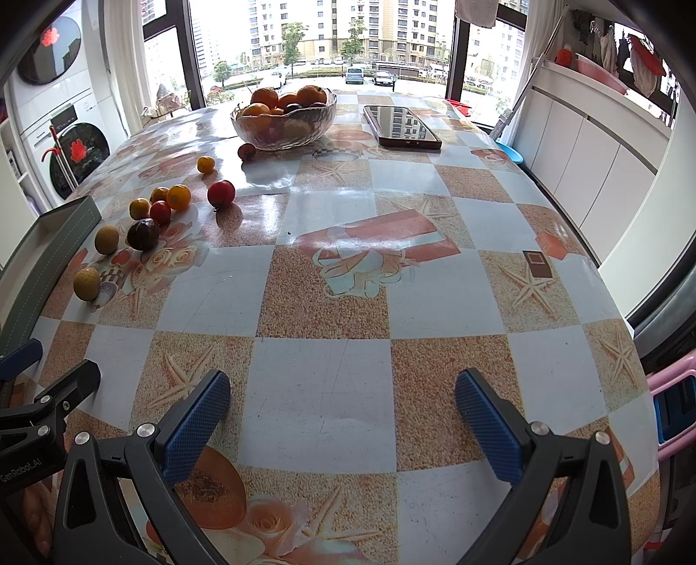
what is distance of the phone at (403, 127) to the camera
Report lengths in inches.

Close to 10.9 in.

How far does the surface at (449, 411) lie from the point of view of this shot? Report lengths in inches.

It's 4.1 in away.

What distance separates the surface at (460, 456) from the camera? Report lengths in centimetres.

9.1 cm or so.

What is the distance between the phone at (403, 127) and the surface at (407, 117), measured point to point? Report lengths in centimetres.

Close to 5.4 cm.

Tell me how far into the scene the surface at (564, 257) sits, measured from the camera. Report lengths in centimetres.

It's 15.6 cm away.

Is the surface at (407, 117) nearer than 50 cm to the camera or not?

yes

